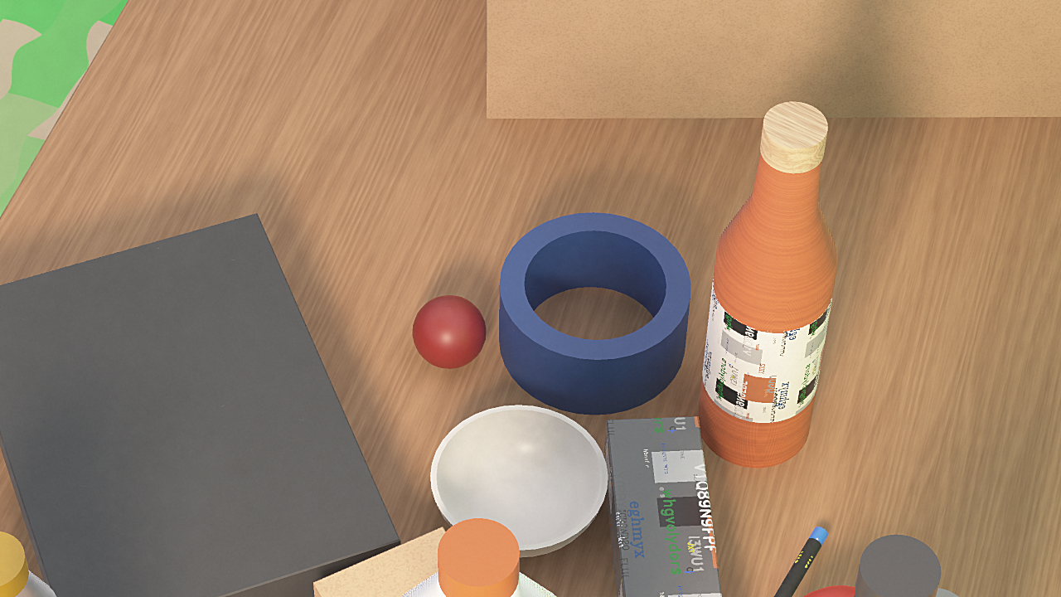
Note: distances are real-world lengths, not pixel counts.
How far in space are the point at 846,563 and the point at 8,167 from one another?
1.593m

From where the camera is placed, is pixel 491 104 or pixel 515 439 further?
pixel 491 104

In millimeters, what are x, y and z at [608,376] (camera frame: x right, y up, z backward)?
(41, -41, -1320)

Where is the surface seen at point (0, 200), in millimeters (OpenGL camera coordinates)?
(-560, 104, -2653)

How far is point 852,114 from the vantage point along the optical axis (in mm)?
1487

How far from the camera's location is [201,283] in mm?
1341

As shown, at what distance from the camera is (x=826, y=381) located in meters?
1.363

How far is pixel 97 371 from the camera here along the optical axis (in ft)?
4.272

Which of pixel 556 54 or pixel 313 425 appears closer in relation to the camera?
pixel 313 425

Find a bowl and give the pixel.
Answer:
(521, 475)

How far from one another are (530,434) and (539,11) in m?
0.254

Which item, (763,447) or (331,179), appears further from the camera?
(331,179)

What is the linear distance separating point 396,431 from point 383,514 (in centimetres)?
9.6

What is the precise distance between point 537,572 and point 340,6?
0.429 metres

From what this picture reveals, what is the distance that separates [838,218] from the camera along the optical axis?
1.438 m

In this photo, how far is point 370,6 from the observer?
154.2cm

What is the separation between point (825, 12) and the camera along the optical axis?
142.2 centimetres

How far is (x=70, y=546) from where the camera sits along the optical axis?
123.3 cm
